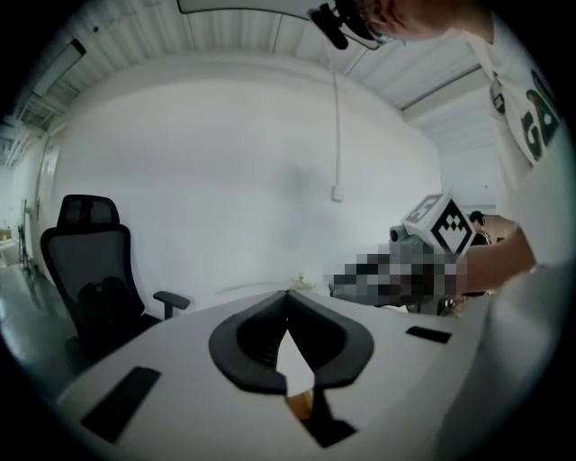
(1) Estimate the camera's range to pixel (328, 194). Give it in cm.
Solution: 84.4
(2) Estimate the camera's range to pixel (175, 178). Give it in cm.
Solution: 62.3
(3) Estimate the camera's range to pixel (328, 160). Give it in cm.
Solution: 82.9
(4) Estimate the camera's range to pixel (333, 122). Give it in cm.
Solution: 81.9
(5) Estimate the camera's range to pixel (267, 108). Give it in cm.
Solution: 70.7
(6) Estimate the camera's range to pixel (172, 209). Give it in cm.
Solution: 63.4
(7) What's the distance to pixel (222, 234) from the camera position? Give it in cm.
Solution: 71.1
